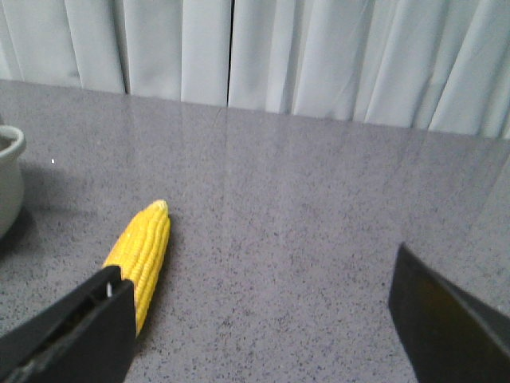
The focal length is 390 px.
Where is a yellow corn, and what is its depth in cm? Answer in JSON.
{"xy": [139, 250], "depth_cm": 35.8}
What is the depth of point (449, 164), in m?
0.65
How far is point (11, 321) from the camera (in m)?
0.34
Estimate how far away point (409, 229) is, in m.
0.49
